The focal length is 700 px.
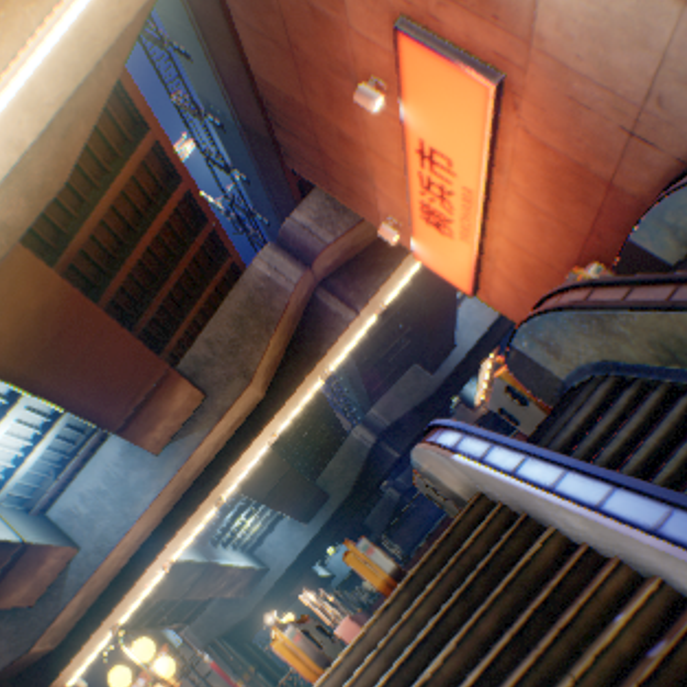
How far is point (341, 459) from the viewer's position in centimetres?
4003

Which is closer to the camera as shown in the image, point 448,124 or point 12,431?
point 448,124

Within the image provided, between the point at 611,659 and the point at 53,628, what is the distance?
16978 mm

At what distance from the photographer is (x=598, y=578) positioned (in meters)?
5.39

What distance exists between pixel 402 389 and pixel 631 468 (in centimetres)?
3427

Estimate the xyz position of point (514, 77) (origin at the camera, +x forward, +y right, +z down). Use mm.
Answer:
(9808, 2067, -3141)

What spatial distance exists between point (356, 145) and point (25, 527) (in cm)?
1167

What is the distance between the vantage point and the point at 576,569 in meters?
5.77

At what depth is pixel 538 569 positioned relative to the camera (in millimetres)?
6142

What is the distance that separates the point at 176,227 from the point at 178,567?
47.1 feet

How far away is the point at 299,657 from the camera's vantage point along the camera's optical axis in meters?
9.99

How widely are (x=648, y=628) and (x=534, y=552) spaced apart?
1.37m

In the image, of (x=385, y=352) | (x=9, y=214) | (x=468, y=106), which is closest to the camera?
(x=9, y=214)

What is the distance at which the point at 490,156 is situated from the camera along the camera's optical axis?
11.4 meters

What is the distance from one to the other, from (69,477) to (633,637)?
1621cm

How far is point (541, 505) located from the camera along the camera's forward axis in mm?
5856

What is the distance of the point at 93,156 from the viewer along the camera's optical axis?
1366 centimetres

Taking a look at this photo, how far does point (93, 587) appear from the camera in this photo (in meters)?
18.1

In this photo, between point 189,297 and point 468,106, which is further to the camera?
point 189,297

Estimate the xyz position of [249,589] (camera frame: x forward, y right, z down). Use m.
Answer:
(37.71, -5.37, 14.06)

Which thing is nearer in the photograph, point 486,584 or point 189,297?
point 486,584

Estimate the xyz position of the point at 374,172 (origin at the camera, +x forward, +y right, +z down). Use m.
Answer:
(14.94, 0.53, -3.18)

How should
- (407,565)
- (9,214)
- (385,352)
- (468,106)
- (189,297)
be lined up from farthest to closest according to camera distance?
(385,352) > (407,565) > (189,297) > (468,106) > (9,214)
